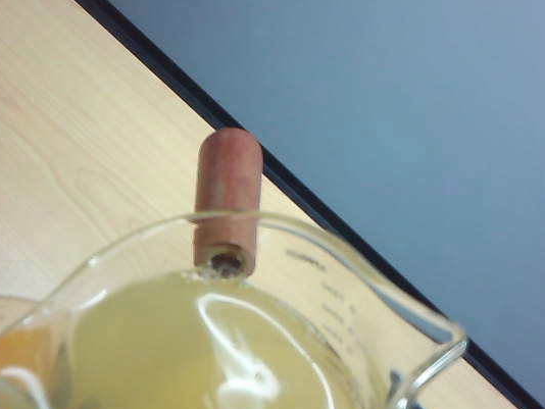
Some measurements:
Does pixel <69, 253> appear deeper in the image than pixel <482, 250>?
no

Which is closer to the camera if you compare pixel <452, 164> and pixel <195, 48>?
The nearer to the camera, of pixel <452, 164> and pixel <195, 48>, is pixel <452, 164>.

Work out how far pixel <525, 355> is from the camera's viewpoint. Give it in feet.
From where the picture was taken, pixel <525, 355> is about 6.0 ft away.

